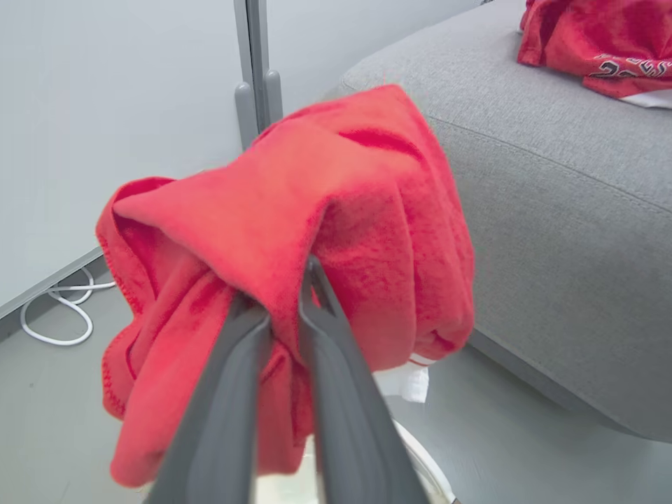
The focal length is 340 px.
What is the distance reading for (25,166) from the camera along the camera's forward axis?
0.400 m

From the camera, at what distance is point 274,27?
24.34 inches

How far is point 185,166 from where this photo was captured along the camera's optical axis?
614 millimetres

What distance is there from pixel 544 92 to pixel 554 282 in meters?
0.188

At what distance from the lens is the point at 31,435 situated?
1.385 feet

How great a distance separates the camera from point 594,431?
48.5 cm

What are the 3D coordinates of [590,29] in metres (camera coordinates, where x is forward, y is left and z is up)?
(0.352, -0.255, 0.224)

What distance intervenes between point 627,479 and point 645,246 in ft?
1.132

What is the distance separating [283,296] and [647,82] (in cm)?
41.9

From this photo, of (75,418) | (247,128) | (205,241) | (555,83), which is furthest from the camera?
(247,128)

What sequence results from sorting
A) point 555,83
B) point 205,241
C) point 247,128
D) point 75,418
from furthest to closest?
1. point 247,128
2. point 75,418
3. point 555,83
4. point 205,241

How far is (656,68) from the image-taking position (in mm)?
314

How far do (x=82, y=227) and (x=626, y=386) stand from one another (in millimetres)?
730

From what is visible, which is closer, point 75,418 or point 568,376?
point 568,376

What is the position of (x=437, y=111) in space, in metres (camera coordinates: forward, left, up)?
(0.369, -0.107, 0.149)

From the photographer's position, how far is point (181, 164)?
0.605 metres

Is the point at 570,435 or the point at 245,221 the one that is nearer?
the point at 245,221

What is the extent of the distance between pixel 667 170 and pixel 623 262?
82 millimetres

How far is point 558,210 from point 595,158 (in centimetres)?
5.2

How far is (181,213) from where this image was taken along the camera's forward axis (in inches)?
3.68

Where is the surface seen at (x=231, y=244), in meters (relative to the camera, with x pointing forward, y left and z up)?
(0.083, 0.026, 0.002)

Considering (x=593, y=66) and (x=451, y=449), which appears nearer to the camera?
(x=593, y=66)

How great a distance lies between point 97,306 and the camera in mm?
561
